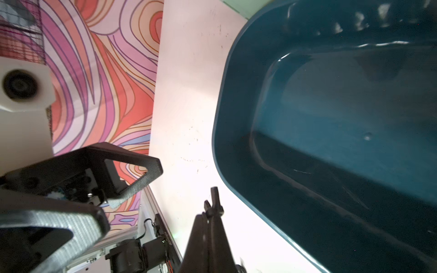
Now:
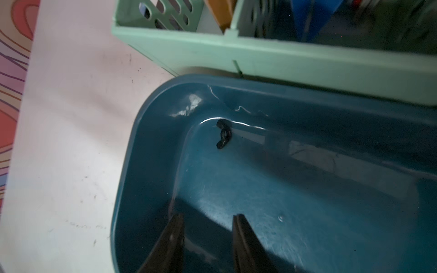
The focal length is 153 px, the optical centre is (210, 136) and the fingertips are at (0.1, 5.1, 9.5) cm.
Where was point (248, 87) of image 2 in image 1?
out of view
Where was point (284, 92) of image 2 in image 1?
out of view
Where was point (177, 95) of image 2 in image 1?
[258, 31]
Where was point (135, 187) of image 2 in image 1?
[226, 112]
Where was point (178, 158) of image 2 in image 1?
[258, 97]
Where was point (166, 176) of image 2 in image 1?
[248, 111]
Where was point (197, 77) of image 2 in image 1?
[276, 2]
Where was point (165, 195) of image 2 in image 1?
[246, 128]
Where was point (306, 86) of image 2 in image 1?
out of view
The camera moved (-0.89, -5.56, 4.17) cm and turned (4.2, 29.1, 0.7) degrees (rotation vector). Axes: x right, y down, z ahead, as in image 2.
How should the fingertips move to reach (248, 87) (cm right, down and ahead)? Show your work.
Match in image 1: out of view, so can't triangulate
Depth by eye ≈ 8.7 cm
Right of the camera ≈ 2.2 cm
Down from the camera ≈ -2.6 cm
From the fingertips = (right, down, depth) - fingertips = (2.2, -2.6, 8.7) - (0.1, 5.1, 9.5) = (2.1, -7.7, -0.8) cm
Is that point where the fingertips would close? no
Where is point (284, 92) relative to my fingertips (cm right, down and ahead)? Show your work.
Match in image 1: out of view, so can't triangulate
Depth by eye ≈ 8.0 cm
Right of the camera ≈ 3.9 cm
Down from the camera ≈ -2.1 cm
From the fingertips = (right, down, depth) - fingertips = (3.9, -2.1, 8.0) - (0.1, 5.1, 9.5) = (3.8, -7.2, -1.5) cm
Is that point where the fingertips would close? no
